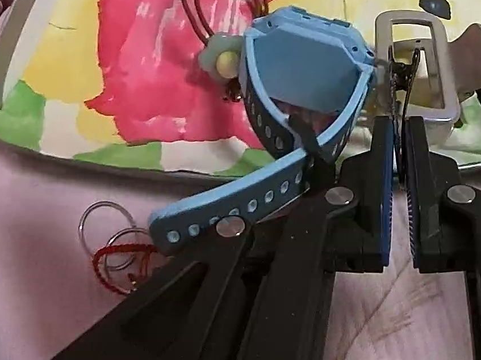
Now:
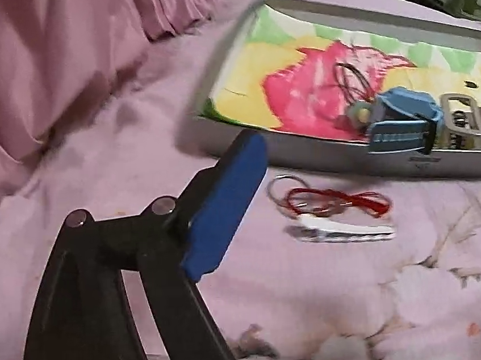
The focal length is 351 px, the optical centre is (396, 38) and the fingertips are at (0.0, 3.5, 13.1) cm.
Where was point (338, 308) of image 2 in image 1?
out of view
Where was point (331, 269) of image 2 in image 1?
out of view
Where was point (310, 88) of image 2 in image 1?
out of view
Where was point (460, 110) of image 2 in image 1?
[412, 48]
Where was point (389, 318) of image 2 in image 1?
out of view
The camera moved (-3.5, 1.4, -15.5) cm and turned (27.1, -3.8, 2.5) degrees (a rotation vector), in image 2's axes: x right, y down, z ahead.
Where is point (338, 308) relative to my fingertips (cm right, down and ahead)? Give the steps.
In image 1: out of view, so can't triangulate
Estimated depth ~ 12.1 cm
Right of the camera ~ -2.6 cm
Down from the camera ~ 12.1 cm
From the fingertips = (right, down, depth) - fingertips = (-2.6, 12.1, 12.1) - (0.0, 3.5, 13.1) = (-2.6, 8.6, -1.0) cm
Would closing now pinch that exact spot? no
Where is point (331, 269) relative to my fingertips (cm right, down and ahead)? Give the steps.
In image 1: out of view, so can't triangulate
Estimated depth ~ 14.6 cm
Right of the camera ~ -3.2 cm
Down from the camera ~ 11.6 cm
From the fingertips = (right, down, depth) - fingertips = (-3.2, 11.6, 14.6) - (0.0, 3.5, 13.1) = (-3.2, 8.1, 1.5) cm
Would closing now pinch that exact spot? no
